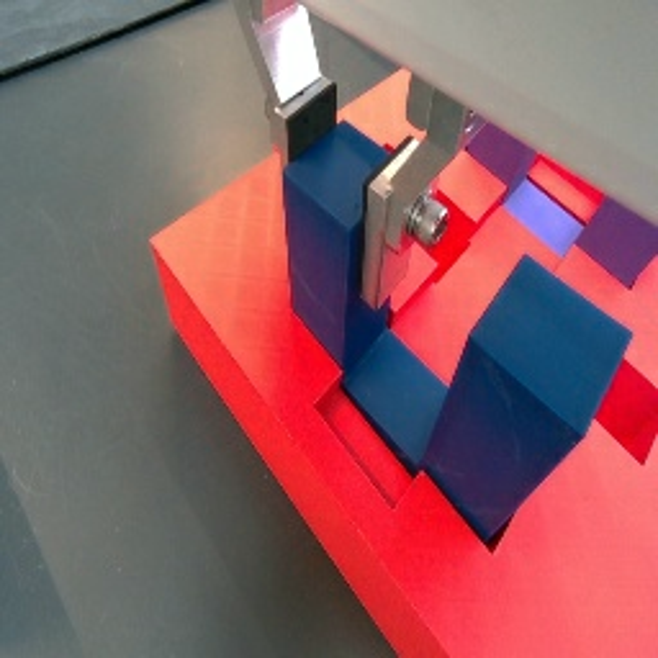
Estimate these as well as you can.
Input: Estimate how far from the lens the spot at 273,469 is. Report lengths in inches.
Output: approx. 7.4 in
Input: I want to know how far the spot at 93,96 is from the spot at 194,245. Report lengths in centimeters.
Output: approx. 19.3 cm
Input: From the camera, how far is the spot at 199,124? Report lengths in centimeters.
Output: approx. 29.8 cm
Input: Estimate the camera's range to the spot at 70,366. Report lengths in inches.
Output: approx. 8.1 in
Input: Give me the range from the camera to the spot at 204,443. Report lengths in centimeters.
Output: approx. 19.7 cm
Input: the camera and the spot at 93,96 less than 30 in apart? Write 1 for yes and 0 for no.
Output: 1
